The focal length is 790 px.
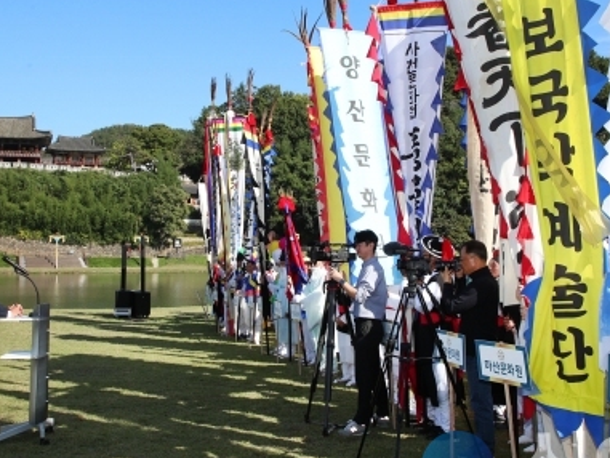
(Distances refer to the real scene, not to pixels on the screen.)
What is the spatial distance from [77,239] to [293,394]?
53.1 meters

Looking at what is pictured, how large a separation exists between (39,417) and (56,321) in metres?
14.0

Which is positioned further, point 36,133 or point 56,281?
point 36,133

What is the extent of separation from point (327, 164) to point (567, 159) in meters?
6.65

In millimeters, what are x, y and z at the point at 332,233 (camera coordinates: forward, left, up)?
(11437, -397, -57)

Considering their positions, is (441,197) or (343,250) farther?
(441,197)

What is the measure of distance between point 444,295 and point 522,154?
1494mm

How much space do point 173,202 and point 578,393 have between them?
57.7 metres

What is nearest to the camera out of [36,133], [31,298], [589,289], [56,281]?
[589,289]

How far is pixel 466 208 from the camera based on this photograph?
3345 centimetres

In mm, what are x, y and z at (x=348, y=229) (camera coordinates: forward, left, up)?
(9295, -512, -9)

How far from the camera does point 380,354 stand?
779 centimetres

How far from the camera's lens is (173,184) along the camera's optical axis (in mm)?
63901

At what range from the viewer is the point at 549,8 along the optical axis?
4.95 metres

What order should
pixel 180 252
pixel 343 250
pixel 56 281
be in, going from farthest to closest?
pixel 180 252 → pixel 56 281 → pixel 343 250

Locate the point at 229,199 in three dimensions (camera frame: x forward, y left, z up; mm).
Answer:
(18929, 1772, 706)

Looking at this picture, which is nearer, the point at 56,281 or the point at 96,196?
the point at 56,281

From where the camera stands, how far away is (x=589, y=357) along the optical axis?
490 cm

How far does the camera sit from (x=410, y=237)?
788cm

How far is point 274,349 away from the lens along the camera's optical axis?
49.3 ft

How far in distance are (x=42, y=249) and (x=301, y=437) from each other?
184 feet

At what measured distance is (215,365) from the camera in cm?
1280

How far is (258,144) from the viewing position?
58.6 ft
